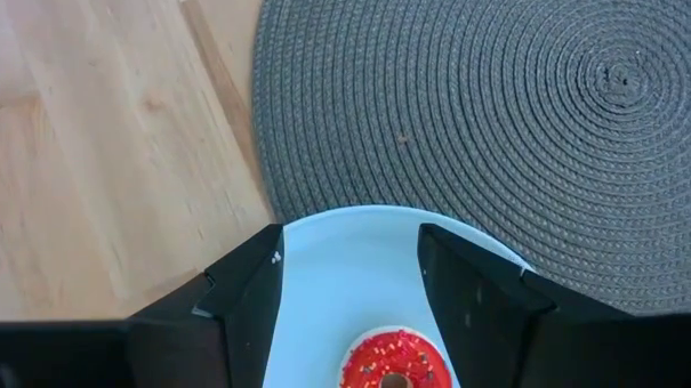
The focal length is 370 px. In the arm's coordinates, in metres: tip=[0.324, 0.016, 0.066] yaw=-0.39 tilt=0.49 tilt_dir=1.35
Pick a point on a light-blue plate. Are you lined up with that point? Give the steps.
Light-blue plate: at (352, 281)
Spot straight below the gripper: (358, 239)
Gap right in the picture: about -0.002 m
Gap up in the picture: about -0.020 m
Picture right, in the arm's axes = (cos(yaw), sin(yaw)) = (cos(-0.39), sin(-0.39)) = (0.925, -0.380)
Picture up, in the arm's axes = (-sin(yaw), cos(yaw)) = (0.380, 0.925)
Move = gap right * picture right + gap up * picture up = -0.002 * (0.925, -0.380) + (-0.020) * (0.380, 0.925) = (-0.009, -0.018) m
Target = tip + move = (0.324, 0.016) + (-0.009, -0.018) = (0.315, -0.002) m
Length of the move = sqrt((-0.009)^2 + (-0.018)^2) = 0.02012 m
Lined up (within 0.02 m)? 0.02012 >= 0.02, so no
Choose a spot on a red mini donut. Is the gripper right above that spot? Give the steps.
Red mini donut: at (392, 352)
Spot straight below the gripper: (358, 239)
Gap right in the picture: about 0.014 m
Gap up in the picture: about -0.048 m
Picture right, in the arm's axes = (cos(yaw), sin(yaw)) = (cos(-0.39), sin(-0.39)) = (0.925, -0.380)
Picture up, in the arm's axes = (-sin(yaw), cos(yaw)) = (0.380, 0.925)
Move = gap right * picture right + gap up * picture up = 0.014 * (0.925, -0.380) + (-0.048) * (0.380, 0.925) = (-0.005, -0.050) m
Target = tip + move = (0.324, 0.016) + (-0.005, -0.050) = (0.319, -0.034) m
Length of the move = sqrt((-0.005)^2 + (-0.050)^2) = 0.050 m
Lined up (within 0.02 m)? 0.050 >= 0.02, so no
